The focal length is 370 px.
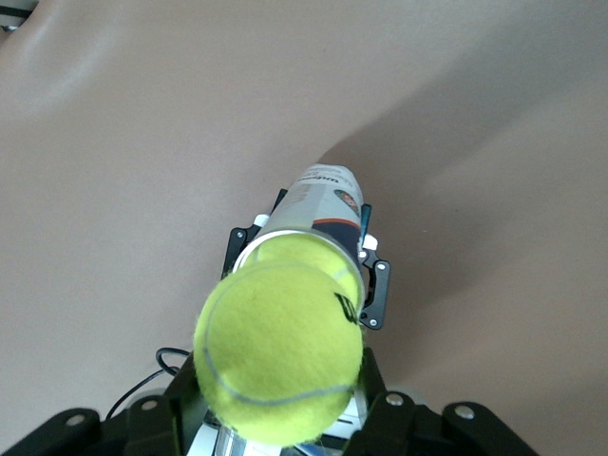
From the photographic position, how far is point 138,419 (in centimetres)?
10.5

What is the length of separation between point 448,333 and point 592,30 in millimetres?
335

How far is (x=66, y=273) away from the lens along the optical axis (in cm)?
51.6

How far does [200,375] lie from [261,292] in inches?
1.39

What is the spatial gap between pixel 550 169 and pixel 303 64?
0.861ft

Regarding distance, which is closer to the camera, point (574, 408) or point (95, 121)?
point (95, 121)

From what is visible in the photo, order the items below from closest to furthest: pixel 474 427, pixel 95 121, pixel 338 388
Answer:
1. pixel 474 427
2. pixel 338 388
3. pixel 95 121

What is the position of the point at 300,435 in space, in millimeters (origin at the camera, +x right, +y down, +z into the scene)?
(-2, 69, 123)

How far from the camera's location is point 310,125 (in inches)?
15.00

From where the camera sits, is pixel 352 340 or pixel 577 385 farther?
pixel 577 385

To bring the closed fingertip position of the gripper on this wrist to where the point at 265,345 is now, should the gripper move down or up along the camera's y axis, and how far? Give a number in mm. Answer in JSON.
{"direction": "up", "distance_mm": 21}

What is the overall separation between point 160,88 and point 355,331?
14.18 inches

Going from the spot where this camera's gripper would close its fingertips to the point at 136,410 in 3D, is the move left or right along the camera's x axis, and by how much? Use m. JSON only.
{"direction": "left", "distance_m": 0.040}

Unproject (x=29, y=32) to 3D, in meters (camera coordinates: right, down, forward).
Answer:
(-0.296, -0.211, 0.391)

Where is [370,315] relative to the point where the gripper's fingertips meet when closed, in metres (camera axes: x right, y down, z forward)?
(0.060, 0.006, 0.118)

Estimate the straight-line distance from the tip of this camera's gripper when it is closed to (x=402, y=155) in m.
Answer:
0.274

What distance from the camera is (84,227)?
479mm

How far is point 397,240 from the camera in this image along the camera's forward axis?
41.4cm

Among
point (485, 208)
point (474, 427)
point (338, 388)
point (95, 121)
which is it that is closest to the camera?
point (474, 427)

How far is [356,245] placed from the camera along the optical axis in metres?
0.201

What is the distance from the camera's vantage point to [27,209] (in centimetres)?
48.6

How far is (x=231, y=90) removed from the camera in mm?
381

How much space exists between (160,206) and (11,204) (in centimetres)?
22.0

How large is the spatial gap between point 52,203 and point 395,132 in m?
0.437

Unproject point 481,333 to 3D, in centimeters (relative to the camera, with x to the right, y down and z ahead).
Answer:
(21.2, 12.6, 44.2)

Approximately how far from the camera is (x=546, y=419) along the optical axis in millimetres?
474

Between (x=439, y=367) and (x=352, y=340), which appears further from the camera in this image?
(x=439, y=367)
